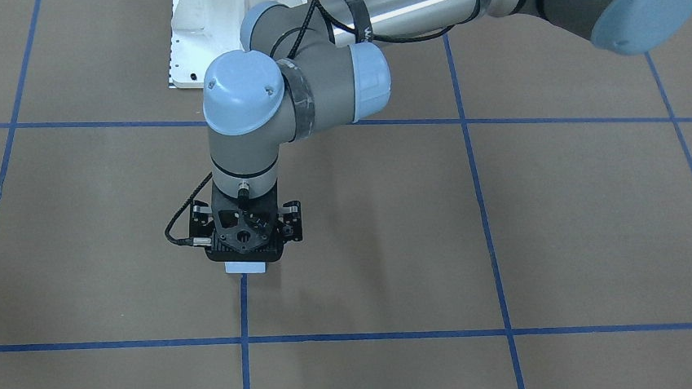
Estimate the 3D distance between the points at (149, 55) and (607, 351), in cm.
93.3
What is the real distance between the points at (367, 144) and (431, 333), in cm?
35.8
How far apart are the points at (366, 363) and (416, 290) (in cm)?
14.5
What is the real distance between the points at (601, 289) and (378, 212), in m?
0.37
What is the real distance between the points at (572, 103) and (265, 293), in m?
0.70
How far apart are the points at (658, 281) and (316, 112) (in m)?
0.69
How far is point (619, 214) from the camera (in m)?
0.96
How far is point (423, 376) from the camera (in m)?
0.82
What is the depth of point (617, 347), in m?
0.86
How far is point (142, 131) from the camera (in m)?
0.98
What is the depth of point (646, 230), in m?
0.95
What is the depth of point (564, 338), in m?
0.86
